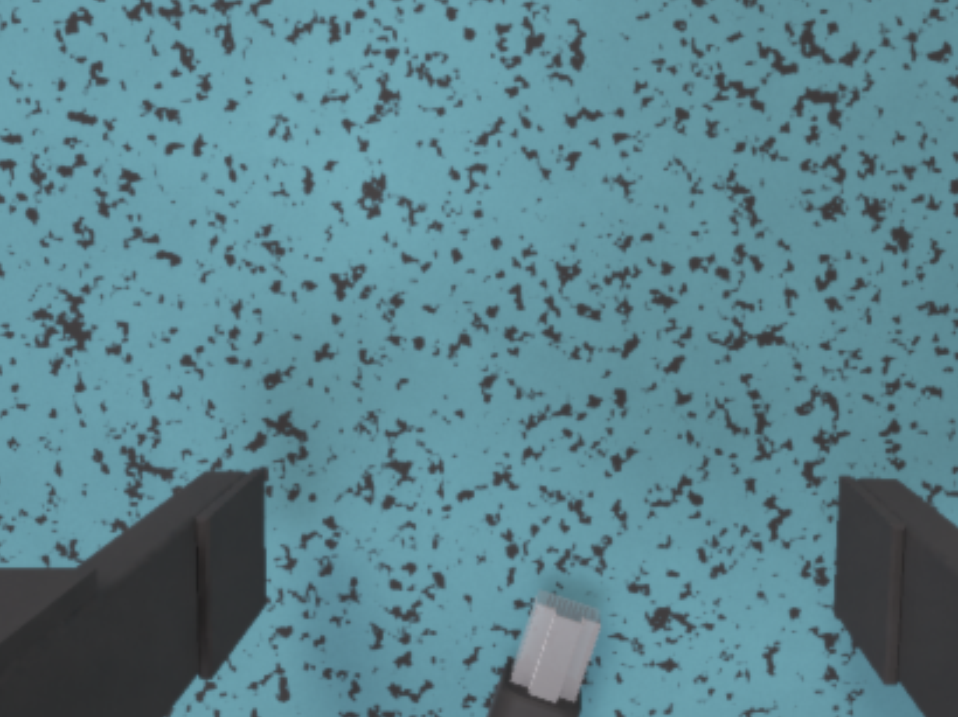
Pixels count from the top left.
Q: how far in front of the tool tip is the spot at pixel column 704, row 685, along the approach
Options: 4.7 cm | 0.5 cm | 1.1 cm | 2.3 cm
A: 2.3 cm
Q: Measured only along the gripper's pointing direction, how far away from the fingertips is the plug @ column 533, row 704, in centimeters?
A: 0.9 cm
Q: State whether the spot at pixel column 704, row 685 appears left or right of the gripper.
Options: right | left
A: right
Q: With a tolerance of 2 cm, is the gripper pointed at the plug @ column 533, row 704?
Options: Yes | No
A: No
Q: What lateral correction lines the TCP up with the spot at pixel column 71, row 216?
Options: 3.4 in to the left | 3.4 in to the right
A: 3.4 in to the left
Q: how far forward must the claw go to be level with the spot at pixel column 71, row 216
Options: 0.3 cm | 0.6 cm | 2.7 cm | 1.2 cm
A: 2.7 cm
